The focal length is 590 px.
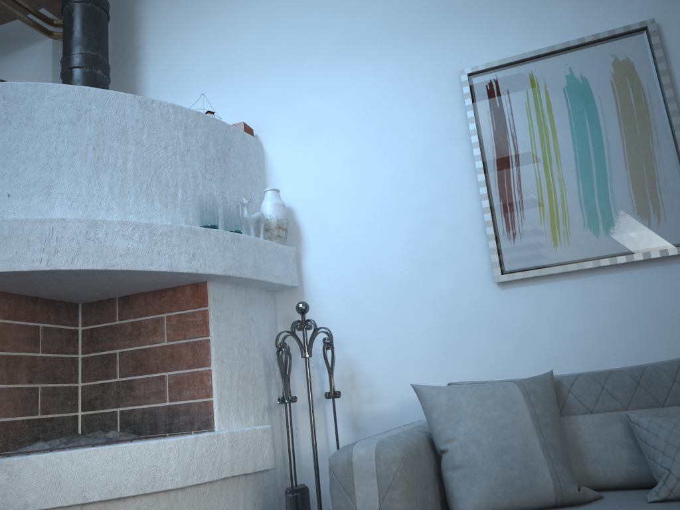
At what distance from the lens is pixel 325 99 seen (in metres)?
3.51

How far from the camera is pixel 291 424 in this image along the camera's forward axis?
2.93 meters

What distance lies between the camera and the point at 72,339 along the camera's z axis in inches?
119

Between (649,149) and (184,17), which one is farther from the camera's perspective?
(184,17)

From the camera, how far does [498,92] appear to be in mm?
3122

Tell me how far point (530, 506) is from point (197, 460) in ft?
4.53

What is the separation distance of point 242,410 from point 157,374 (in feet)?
1.50

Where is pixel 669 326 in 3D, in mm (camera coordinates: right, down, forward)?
(1498, 324, 2676)

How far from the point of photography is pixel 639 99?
2873 mm

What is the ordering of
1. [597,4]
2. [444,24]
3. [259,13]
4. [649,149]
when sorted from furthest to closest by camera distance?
[259,13]
[444,24]
[597,4]
[649,149]

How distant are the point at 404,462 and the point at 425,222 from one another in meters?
1.65

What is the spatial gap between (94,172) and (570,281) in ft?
7.57

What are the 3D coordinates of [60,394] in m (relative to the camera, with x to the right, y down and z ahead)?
(-1.37, 0.69, 2.89)

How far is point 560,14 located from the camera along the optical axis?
3.12m

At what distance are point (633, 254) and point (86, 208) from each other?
2524mm

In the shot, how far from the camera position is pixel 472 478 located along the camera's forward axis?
187 cm

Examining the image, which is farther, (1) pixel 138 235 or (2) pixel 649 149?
(2) pixel 649 149

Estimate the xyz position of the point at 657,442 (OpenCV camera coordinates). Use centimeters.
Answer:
(102, 60, 189)

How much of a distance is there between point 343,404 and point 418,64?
1.94 m

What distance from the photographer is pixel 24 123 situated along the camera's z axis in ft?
8.76

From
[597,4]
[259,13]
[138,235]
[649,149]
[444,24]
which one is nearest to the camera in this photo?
[138,235]

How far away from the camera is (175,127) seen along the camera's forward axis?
3015 mm
